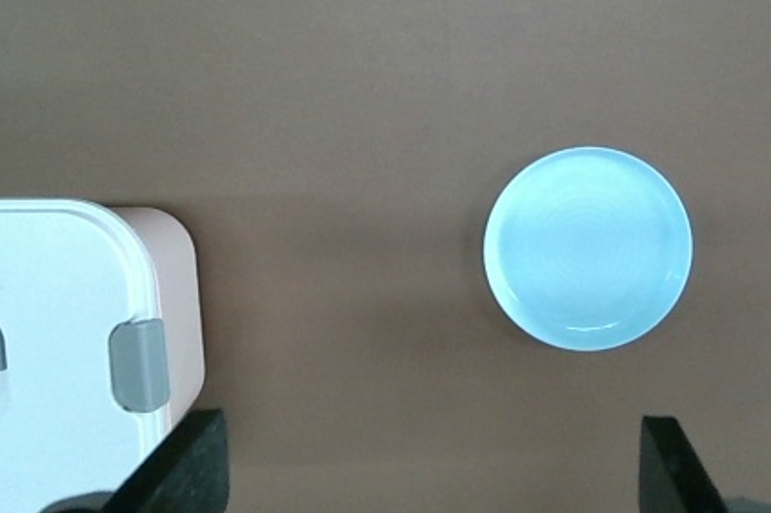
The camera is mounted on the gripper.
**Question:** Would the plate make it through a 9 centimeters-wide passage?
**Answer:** Nope

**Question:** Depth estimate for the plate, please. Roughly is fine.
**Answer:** 64 centimeters

